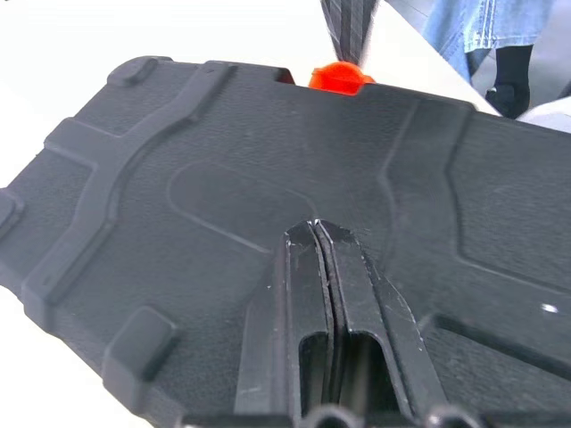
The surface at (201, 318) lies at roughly 99 millimeters from the camera.
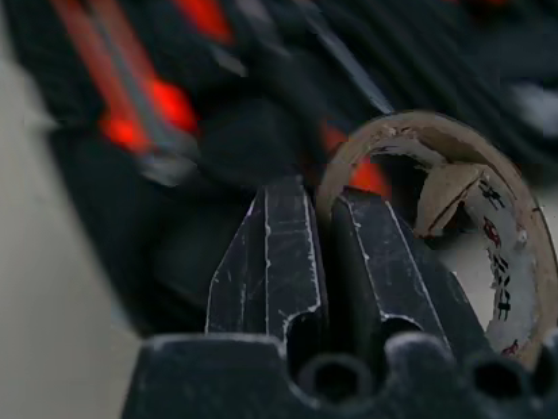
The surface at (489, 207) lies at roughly 121 millimeters from the camera.
